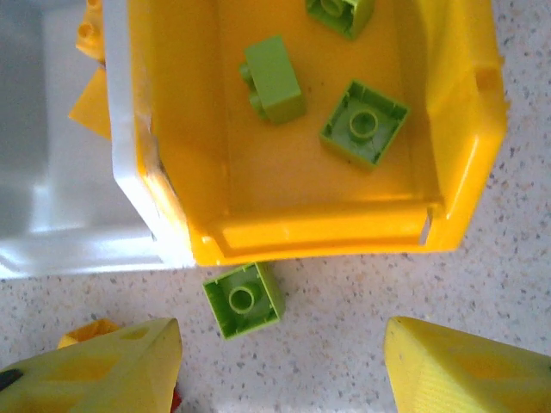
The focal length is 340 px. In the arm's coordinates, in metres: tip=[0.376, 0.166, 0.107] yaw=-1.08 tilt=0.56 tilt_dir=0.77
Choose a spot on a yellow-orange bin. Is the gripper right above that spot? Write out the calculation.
Yellow-orange bin: pixel (264, 194)
Going straight down, the gripper lands at: (310, 285)
Offset right in the image ≈ -0.025 m
Offset up in the image ≈ 0.052 m
Image right, in the arm's axes = (cos(yaw), sin(yaw)) = (cos(-1.08), sin(-1.08)) = (0.471, -0.882)
Image up, in the arm's axes = (-sin(yaw), cos(yaw)) = (0.882, 0.471)
Move = offset right * image right + offset up * image up = -0.025 * (0.471, -0.882) + 0.052 * (0.882, 0.471) = (0.034, 0.047) m
Goal = tip + move = (0.376, 0.166) + (0.034, 0.047) = (0.410, 0.213) m
Distance to move = sqrt(0.034^2 + 0.047^2) = 0.058 m
Lined up (within 0.02 m)? 0.058 >= 0.02, so no
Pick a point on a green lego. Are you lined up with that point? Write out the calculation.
Green lego: pixel (245, 298)
Going straight down, the gripper lands at: (310, 285)
Offset right in the image ≈ -0.032 m
Offset up in the image ≈ -0.005 m
Image right, in the arm's axes = (cos(yaw), sin(yaw)) = (cos(-1.08), sin(-1.08)) = (0.471, -0.882)
Image up, in the arm's axes = (-sin(yaw), cos(yaw)) = (0.882, 0.471)
Move = offset right * image right + offset up * image up = -0.032 * (0.471, -0.882) + (-0.005) * (0.882, 0.471) = (-0.019, 0.026) m
Goal = tip + move = (0.376, 0.166) + (-0.019, 0.026) = (0.357, 0.192) m
Distance to move = sqrt((-0.019)^2 + 0.026^2) = 0.032 m
Lined up (within 0.02 m)? 0.032 >= 0.02, so no
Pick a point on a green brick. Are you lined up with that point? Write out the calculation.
Green brick: pixel (366, 120)
Going straight down, the gripper lands at: (310, 285)
Offset right in the image ≈ 0.031 m
Offset up in the image ≈ 0.083 m
Image right, in the arm's axes = (cos(yaw), sin(yaw)) = (cos(-1.08), sin(-1.08)) = (0.471, -0.882)
Image up, in the arm's axes = (-sin(yaw), cos(yaw)) = (0.882, 0.471)
Move = offset right * image right + offset up * image up = 0.031 * (0.471, -0.882) + 0.083 * (0.882, 0.471) = (0.088, 0.012) m
Goal = tip + move = (0.376, 0.166) + (0.088, 0.012) = (0.464, 0.178) m
Distance to move = sqrt(0.088^2 + 0.012^2) = 0.089 m
Lined up (within 0.02 m)? 0.089 >= 0.02, so no
